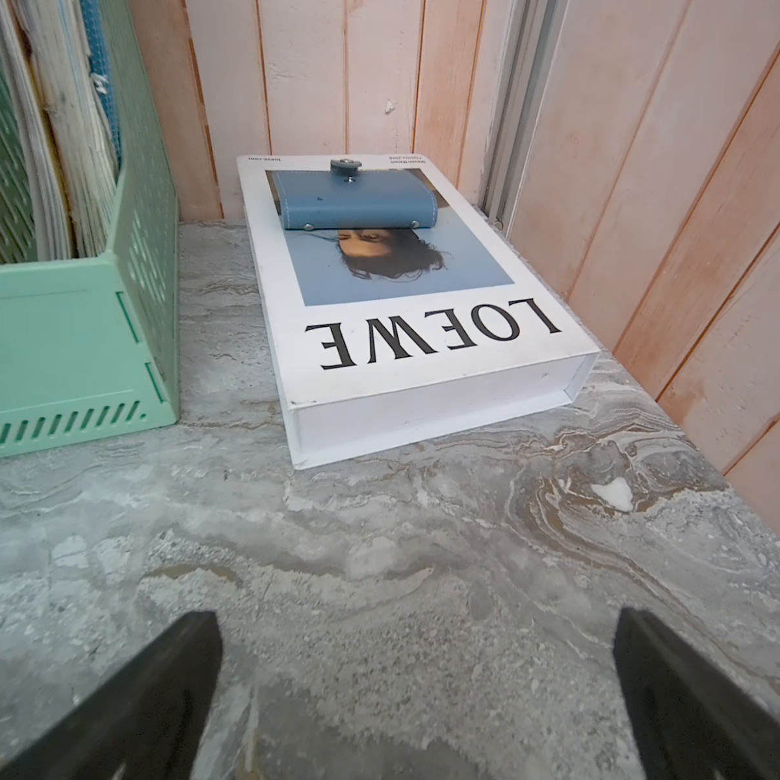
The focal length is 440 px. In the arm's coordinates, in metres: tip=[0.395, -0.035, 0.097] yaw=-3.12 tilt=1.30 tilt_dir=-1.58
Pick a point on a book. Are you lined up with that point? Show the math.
Book: at (426, 342)
Spot straight below the gripper: (402, 732)
Gap right in the image ≈ 0.005 m
Gap up in the image ≈ 0.152 m
Image right, in the arm's axes = (cos(yaw), sin(yaw)) = (cos(-3.12), sin(-3.12)) = (-1.000, -0.022)
Image up, in the arm's axes = (-sin(yaw), cos(yaw)) = (0.022, -1.000)
Move = gap right · image right + gap up · image up = 0.005 · (-1.000, -0.022) + 0.152 · (0.022, -1.000) = (-0.002, -0.152) m
Target = tip + move = (0.395, -0.035) + (-0.002, -0.152) = (0.393, -0.187) m
Length of the move = √((-0.002)² + (-0.152)²) = 0.152 m
Lined up (within 0.02 m)? 0.152 ≥ 0.02, so no
